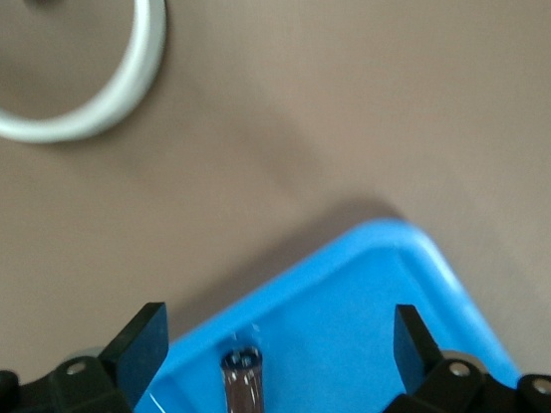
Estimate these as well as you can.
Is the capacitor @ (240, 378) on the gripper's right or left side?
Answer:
Left.
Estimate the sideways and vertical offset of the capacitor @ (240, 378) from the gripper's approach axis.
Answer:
3.3 cm to the left, 8.0 cm down.
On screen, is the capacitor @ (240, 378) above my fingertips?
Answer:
No.
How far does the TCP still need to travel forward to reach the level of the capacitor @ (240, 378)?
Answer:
8.8 cm.
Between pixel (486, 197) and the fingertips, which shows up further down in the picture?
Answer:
The fingertips.
